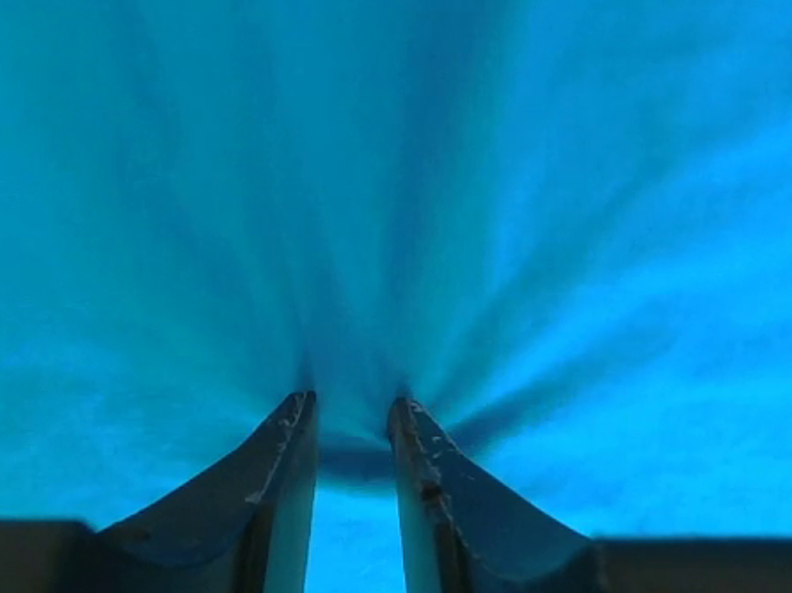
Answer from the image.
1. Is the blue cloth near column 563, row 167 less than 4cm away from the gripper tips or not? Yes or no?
No
